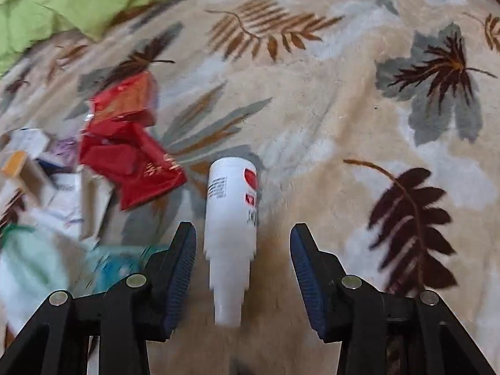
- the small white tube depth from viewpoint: 150 millimeters
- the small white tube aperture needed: 29 millimeters
